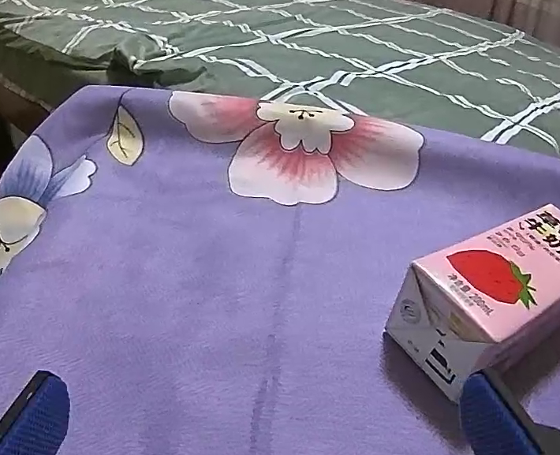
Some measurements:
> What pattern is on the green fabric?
It has a grid of white crisscrossing lines.
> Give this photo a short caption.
Strawberry milk carton on purple fabric
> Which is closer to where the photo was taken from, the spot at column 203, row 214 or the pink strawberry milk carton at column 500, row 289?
The pink strawberry milk carton at column 500, row 289
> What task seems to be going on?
The gripper seems to be approaching a pink drink carton, perhaps to pick it up.
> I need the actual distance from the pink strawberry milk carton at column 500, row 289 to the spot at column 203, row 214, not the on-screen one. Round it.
Around 16 cm
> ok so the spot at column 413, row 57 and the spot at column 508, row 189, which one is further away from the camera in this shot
The spot at column 413, row 57
